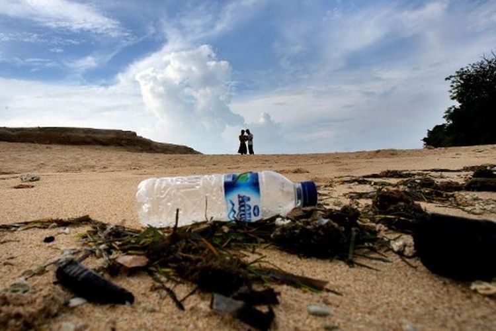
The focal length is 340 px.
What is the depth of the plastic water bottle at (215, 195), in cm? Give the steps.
Opposite edges: (137, 203), (317, 192)
Real span ≈ 28.3 cm
Span in the image = √((317 - 137)² + (203 - 192)²) = 180 px
Distance = focal length × real span / span in the image = 340 × 28.3 / 180 = 53.5 cm
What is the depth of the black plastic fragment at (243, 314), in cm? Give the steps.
Opposite edges: (210, 305), (274, 321)
Real span ≈ 4.5 cm
Span in the image = √((274 - 210)² + (321 - 305)²) = 66 px
Distance = focal length × real span / span in the image = 340 × 4.5 / 66 = 23.2 cm
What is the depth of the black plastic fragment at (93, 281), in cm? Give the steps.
Opposite edges: (61, 264), (130, 304)
Real span ≈ 6.2 cm
Span in the image = √((130 - 61)² + (304 - 264)²) = 80 px
Distance = focal length × real span / span in the image = 340 × 6.2 / 80 = 26.4 cm
